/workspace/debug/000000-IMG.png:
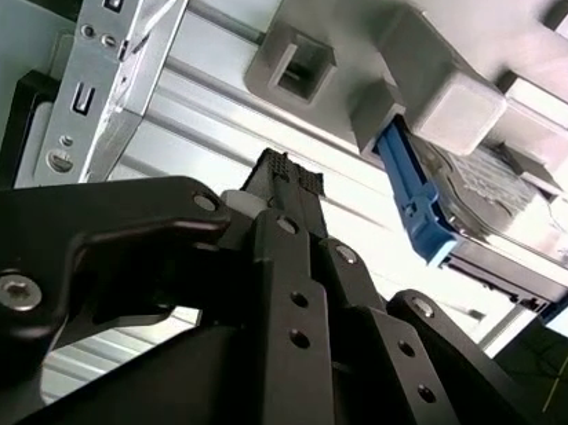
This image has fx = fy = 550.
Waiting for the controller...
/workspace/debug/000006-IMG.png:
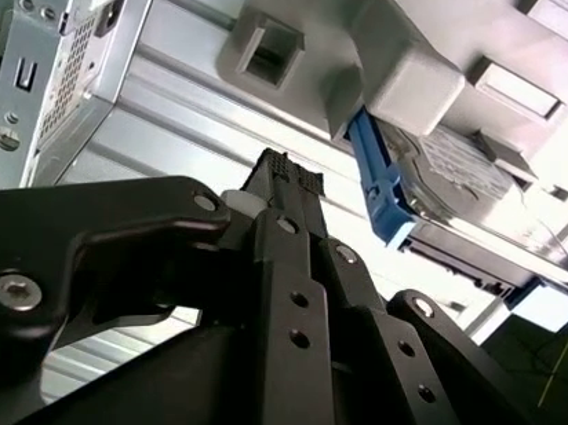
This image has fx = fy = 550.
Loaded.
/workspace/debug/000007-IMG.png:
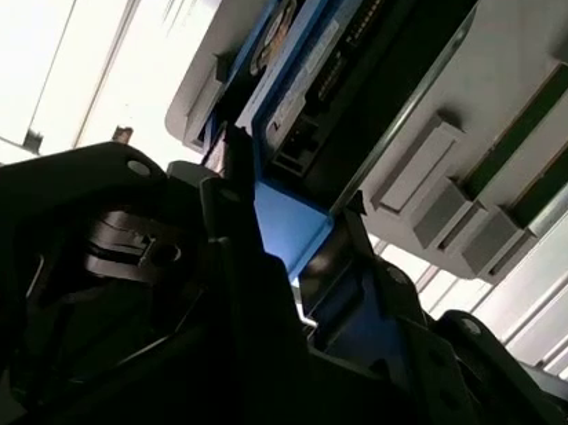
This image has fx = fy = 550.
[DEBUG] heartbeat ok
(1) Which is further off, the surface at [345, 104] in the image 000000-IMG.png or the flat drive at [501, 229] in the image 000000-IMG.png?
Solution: Comparing how far the surface at [345, 104] in the image 000000-IMG.png and the flat drive at [501, 229] in the image 000000-IMG.png are from the camera, the farther is the surface at [345, 104] in the image 000000-IMG.png.
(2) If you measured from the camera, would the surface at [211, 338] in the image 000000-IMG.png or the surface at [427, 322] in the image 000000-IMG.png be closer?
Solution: Of the surface at [211, 338] in the image 000000-IMG.png and the surface at [427, 322] in the image 000000-IMG.png, the one in front from the camera's view is the surface at [211, 338] in the image 000000-IMG.png.
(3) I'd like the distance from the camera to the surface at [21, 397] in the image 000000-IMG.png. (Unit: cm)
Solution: As far as I can tell, the surface at [21, 397] in the image 000000-IMG.png is 6.8 cm from the camera.
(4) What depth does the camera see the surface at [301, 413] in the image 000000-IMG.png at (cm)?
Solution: The surface at [301, 413] in the image 000000-IMG.png appears at a camera distance of 6.9 cm.
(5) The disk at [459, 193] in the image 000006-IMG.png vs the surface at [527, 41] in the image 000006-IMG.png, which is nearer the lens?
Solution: When the disk at [459, 193] in the image 000006-IMG.png and the surface at [527, 41] in the image 000006-IMG.png are compared by distance to the camera, the closer is the disk at [459, 193] in the image 000006-IMG.png.
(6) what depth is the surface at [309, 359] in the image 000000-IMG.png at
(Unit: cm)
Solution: In camera coordinates, the surface at [309, 359] in the image 000000-IMG.png has a depth of 8.0 cm.
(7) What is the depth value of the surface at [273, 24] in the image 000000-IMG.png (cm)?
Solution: The range from the camera to the surface at [273, 24] in the image 000000-IMG.png is 33.2 cm.
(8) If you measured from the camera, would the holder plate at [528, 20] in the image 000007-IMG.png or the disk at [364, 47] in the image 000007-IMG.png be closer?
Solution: Looking at the holder plate at [528, 20] in the image 000007-IMG.png and the disk at [364, 47] in the image 000007-IMG.png, what sits nearer the lens is the disk.
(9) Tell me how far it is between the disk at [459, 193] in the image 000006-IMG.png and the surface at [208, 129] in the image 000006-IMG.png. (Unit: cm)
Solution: A string stretched from the disk at [459, 193] in the image 000006-IMG.png to the surface at [208, 129] in the image 000006-IMG.png would measure 18.0 cm.
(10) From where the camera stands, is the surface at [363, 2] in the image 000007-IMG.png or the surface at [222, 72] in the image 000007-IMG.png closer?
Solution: Of the surface at [363, 2] in the image 000007-IMG.png and the surface at [222, 72] in the image 000007-IMG.png, the one in front from the camera's view is the surface at [363, 2] in the image 000007-IMG.png.
